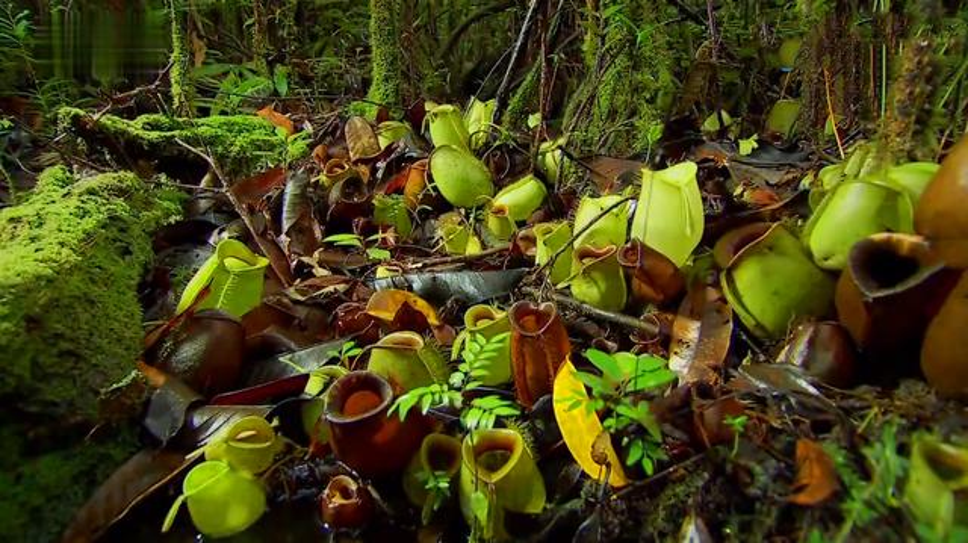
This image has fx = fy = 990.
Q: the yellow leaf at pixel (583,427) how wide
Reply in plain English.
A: Around 28 millimetres, I'd say.
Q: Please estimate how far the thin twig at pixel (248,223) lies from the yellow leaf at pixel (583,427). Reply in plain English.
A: Estimated: 491 millimetres.
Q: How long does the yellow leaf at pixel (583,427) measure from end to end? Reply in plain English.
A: I make the yellow leaf at pixel (583,427) about 89 millimetres.
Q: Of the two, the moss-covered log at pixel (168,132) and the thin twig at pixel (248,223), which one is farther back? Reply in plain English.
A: The moss-covered log is further.
